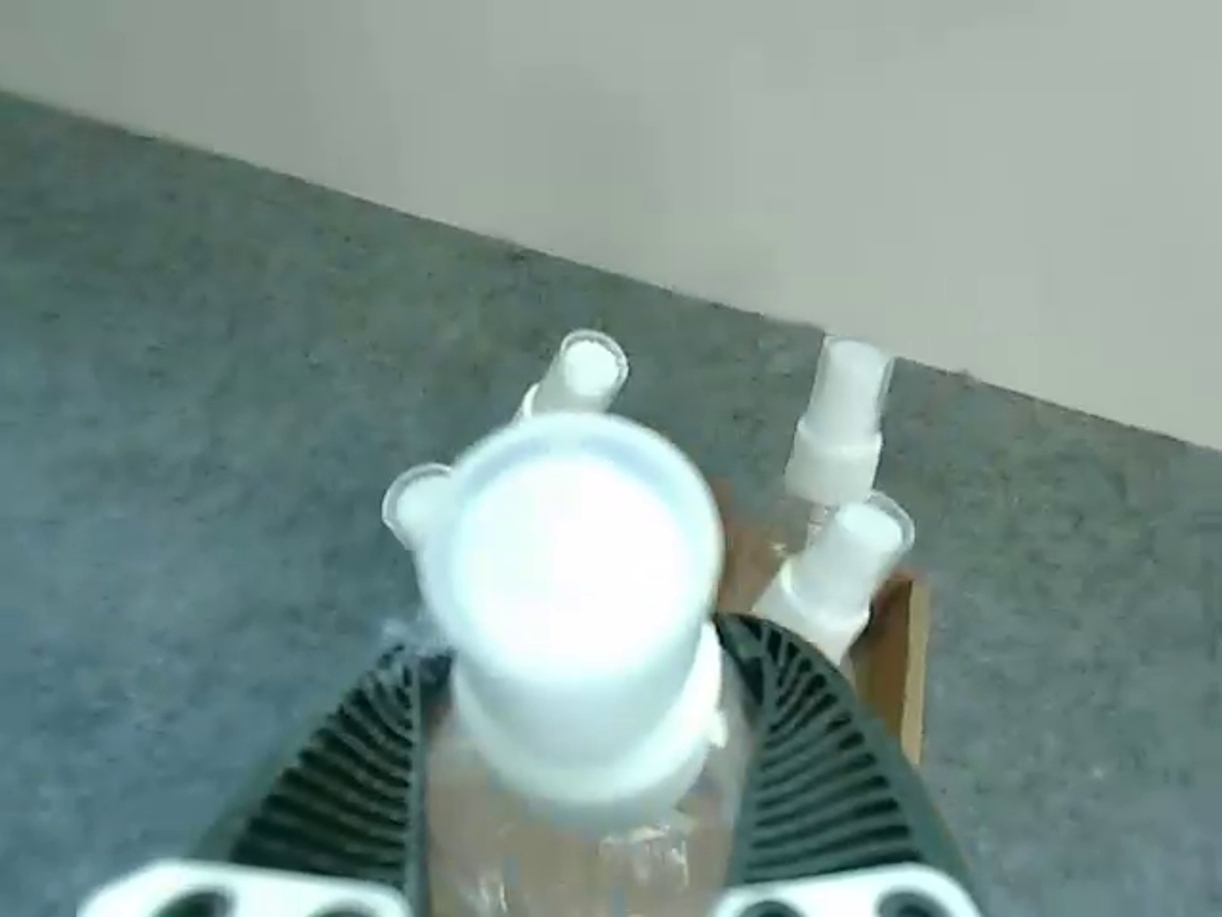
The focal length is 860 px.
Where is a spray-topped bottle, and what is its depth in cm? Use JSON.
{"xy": [587, 373], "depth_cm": 20.7}
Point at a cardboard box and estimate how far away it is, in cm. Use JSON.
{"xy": [888, 654], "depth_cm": 29.2}
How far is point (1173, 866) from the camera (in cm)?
27.6
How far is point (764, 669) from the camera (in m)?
0.105
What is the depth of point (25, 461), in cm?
35.6
